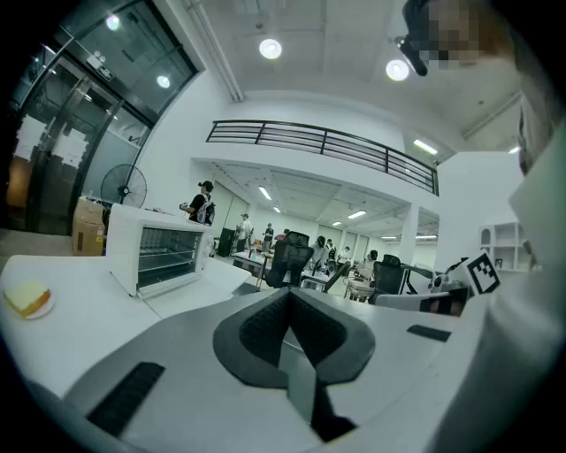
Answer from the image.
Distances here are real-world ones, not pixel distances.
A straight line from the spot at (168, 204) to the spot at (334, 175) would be 3.65 metres long.
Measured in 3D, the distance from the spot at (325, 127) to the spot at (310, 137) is 0.47 metres.
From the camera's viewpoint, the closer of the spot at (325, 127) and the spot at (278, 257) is the spot at (278, 257).
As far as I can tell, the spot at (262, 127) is 2.82 metres from the camera.
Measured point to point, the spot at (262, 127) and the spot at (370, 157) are 2.65 metres apart.
